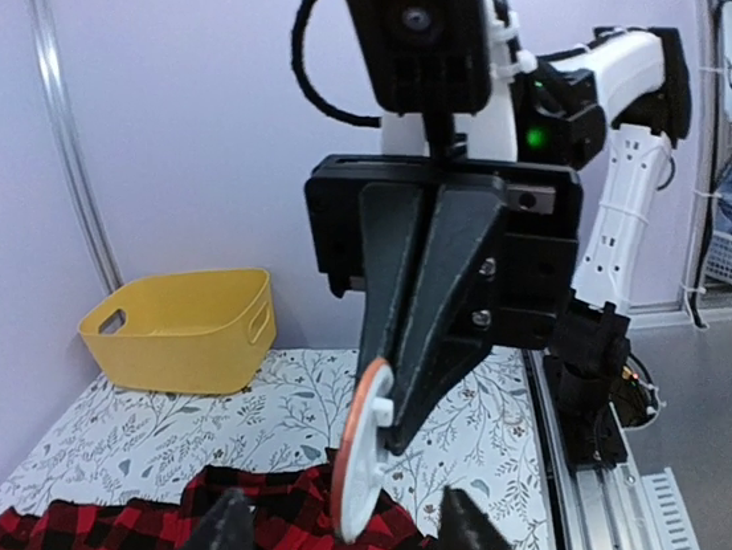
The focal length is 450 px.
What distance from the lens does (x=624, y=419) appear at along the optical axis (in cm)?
45.7

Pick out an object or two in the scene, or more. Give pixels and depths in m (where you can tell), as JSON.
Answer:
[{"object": "yellow basket", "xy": [182, 329]}, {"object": "brooch", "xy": [362, 452], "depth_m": 0.088}]

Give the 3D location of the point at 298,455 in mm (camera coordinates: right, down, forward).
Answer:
(-78, 211, 498)

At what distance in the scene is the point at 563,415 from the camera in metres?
0.480

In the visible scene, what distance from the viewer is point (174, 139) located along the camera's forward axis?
0.650 metres

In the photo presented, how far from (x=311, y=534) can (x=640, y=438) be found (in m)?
0.372

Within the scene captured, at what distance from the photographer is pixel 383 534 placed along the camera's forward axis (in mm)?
370

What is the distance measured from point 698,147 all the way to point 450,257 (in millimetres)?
629

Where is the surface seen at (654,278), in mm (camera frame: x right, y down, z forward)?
(460, 5, 620)

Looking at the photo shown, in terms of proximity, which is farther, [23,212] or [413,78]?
[23,212]

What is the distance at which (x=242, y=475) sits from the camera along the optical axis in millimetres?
464

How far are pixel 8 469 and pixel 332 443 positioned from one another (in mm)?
505

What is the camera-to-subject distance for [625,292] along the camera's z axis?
40.6 cm

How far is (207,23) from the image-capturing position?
56.0cm

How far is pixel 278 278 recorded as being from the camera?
733mm

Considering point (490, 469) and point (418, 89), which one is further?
point (490, 469)

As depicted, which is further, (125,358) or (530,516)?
(125,358)

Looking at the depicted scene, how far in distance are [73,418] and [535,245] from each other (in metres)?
0.724
